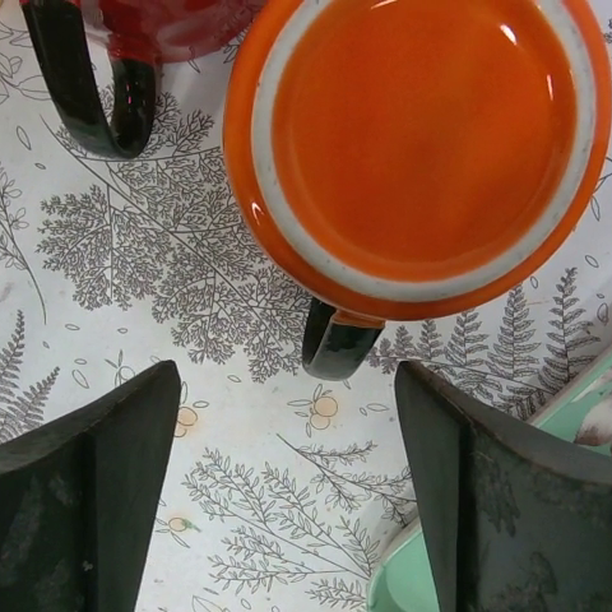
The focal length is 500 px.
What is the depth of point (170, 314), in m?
0.204
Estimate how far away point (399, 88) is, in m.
0.100
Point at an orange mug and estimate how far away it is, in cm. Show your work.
Position in the image: (418, 145)
Opposite edges: (232, 189), (594, 189)
Span in pixels = 594 - 232 = 362 px
True span ≈ 7.6 cm
Depth = focal length · true span / span in pixels = 500 · 7.6 / 362 = 10.5 cm
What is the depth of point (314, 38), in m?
0.096
